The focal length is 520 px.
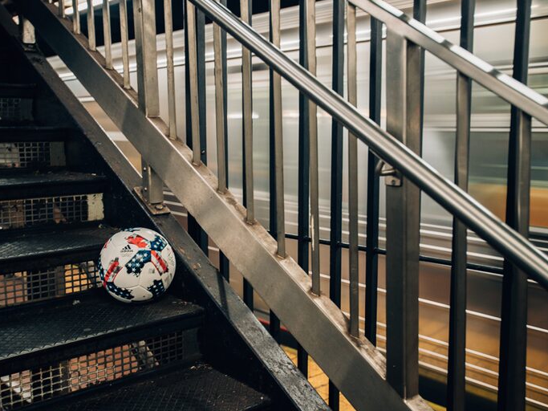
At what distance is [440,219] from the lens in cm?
323

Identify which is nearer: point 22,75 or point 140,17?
point 140,17

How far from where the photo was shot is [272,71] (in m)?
1.66

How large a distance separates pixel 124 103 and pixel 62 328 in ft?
3.12

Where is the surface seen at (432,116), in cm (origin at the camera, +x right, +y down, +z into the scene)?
(98, -55, 328)

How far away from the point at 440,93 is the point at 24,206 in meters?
2.43

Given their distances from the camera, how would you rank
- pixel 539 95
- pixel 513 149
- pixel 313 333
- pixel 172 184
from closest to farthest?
pixel 539 95, pixel 513 149, pixel 313 333, pixel 172 184

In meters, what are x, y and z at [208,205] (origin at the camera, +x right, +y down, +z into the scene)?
(-0.24, 0.00, 1.86)

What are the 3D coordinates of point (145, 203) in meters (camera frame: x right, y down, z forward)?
(-0.53, -0.01, 2.15)

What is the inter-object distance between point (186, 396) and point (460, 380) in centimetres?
85

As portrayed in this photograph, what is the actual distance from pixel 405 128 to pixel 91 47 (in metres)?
1.65

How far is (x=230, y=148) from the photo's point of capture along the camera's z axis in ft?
14.4

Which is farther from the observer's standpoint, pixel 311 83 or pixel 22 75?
pixel 22 75

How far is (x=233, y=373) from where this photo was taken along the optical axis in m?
1.83

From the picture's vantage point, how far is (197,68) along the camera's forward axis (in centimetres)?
207

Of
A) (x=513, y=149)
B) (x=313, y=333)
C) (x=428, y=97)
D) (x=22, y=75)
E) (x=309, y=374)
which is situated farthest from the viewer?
(x=309, y=374)

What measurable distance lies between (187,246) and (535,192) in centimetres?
195

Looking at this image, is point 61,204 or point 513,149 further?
point 61,204

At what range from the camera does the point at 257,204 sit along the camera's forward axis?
4354 mm

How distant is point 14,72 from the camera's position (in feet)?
9.42

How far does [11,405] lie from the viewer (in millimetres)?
1601

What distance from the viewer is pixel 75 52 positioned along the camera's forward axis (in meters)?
2.40

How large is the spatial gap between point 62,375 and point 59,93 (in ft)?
4.64
